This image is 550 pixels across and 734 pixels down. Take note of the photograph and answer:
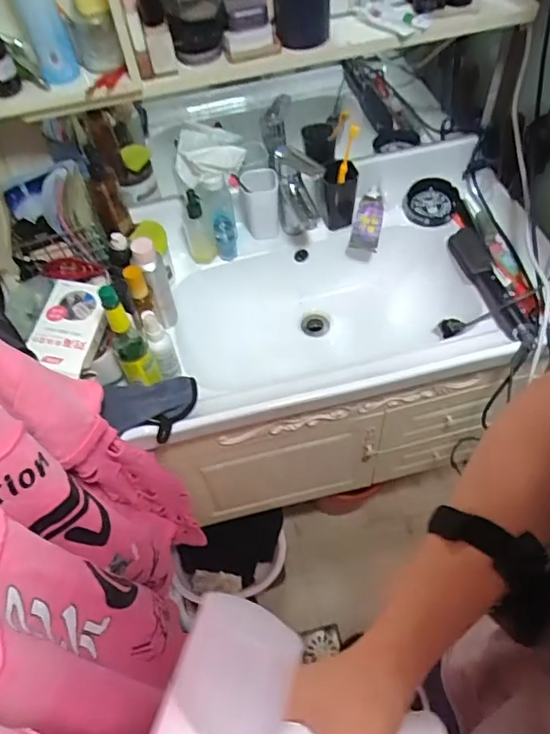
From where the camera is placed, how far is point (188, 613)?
47.42 inches

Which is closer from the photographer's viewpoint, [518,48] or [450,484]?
[518,48]

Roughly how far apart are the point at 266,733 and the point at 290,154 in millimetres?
926

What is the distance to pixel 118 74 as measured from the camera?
780 mm

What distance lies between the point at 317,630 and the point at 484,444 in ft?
3.895

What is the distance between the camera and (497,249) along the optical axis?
101.7cm

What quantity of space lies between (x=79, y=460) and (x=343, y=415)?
1.478 ft

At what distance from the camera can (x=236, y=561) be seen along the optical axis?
1.313 m

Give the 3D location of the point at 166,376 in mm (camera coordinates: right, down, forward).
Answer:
(-173, 16, 858)

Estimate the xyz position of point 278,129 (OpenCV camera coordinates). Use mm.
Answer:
(6, -466, 1054)

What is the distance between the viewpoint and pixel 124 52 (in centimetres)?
75.4

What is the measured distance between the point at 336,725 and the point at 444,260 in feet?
3.255

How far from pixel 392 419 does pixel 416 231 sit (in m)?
0.397

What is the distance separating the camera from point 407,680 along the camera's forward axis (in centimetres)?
34.4

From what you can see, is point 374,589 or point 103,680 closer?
point 103,680

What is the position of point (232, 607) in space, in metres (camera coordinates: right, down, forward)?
(-0.027, 0.149, 0.333)

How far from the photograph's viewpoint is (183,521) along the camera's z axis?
41.45 inches

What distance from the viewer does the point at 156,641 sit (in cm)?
75.1

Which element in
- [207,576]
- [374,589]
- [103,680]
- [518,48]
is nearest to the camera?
[103,680]

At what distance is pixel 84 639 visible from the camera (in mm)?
598

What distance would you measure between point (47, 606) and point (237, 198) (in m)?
0.788

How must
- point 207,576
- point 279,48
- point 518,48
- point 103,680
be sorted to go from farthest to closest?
point 207,576 > point 518,48 > point 279,48 > point 103,680
